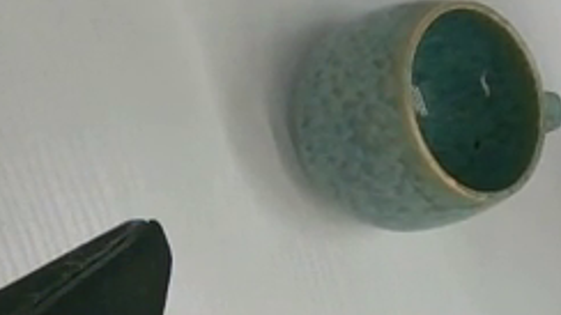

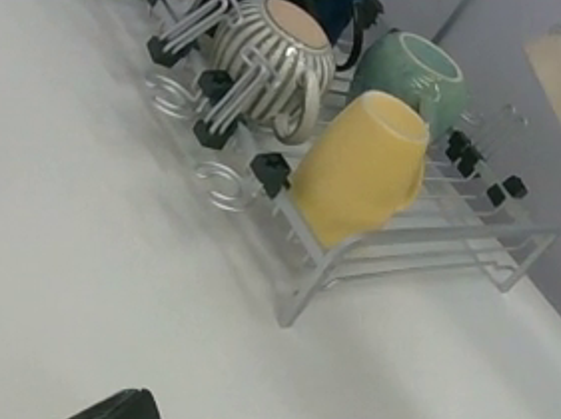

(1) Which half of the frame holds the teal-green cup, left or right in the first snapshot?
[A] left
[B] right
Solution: B
